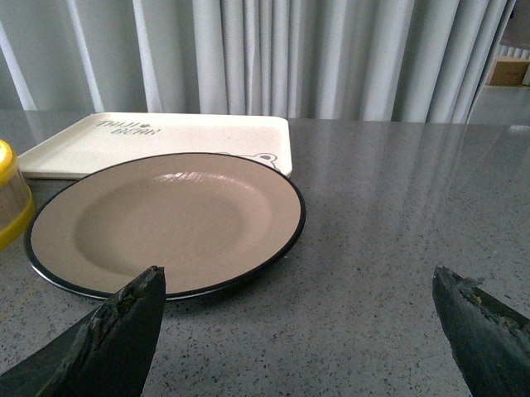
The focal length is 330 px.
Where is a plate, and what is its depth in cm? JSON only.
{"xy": [166, 219], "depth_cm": 32.3}
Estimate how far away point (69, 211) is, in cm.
28.2
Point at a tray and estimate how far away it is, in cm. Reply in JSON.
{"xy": [166, 137], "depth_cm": 57.3}
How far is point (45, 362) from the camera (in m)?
0.062
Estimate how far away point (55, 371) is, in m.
0.060
